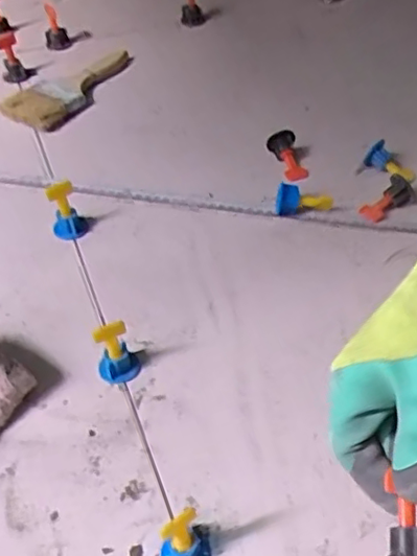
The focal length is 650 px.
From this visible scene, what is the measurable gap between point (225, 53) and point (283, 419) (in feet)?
1.928

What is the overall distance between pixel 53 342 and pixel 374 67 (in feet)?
1.903

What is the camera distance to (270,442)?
0.486 meters

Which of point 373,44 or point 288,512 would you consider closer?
point 288,512

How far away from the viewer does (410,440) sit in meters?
0.329

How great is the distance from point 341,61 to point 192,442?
61.7 cm

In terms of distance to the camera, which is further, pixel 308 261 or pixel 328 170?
pixel 328 170

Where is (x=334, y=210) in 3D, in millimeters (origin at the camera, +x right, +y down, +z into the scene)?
(130, -68, 667)

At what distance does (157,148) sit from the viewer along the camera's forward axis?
0.792 meters

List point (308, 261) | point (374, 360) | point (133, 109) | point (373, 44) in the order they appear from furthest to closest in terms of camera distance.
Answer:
point (373, 44) → point (133, 109) → point (308, 261) → point (374, 360)

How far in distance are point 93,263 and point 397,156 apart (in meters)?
0.352

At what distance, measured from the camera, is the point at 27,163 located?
734 millimetres

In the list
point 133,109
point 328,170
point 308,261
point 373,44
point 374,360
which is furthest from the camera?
point 373,44

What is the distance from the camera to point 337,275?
2.005 ft

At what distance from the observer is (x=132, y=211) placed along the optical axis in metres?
0.679

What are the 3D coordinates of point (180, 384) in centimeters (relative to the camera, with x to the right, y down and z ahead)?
(-2.3, 8.7, 53.0)

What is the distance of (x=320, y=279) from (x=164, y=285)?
0.477 ft

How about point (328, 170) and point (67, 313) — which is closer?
point (67, 313)

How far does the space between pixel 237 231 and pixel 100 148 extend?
0.688 feet

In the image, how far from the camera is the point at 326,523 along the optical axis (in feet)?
1.426

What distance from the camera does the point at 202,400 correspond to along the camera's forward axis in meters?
0.519

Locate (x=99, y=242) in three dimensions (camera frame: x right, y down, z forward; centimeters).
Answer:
(-10.3, -3.2, 64.6)

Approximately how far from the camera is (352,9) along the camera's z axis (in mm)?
1006
